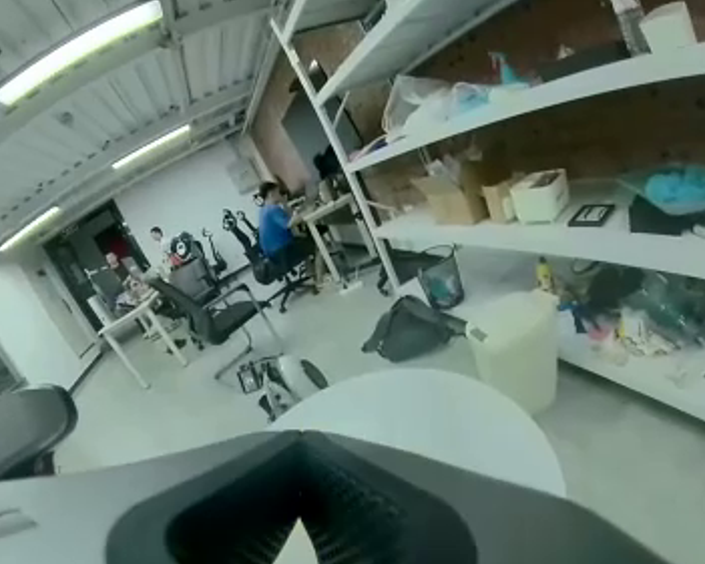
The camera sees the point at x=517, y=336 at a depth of 3 feet.
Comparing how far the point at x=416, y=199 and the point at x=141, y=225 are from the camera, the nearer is the point at x=416, y=199.
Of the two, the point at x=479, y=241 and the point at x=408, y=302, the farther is the point at x=408, y=302.
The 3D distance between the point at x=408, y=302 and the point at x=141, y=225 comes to 15 feet.
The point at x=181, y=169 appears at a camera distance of 15 feet.
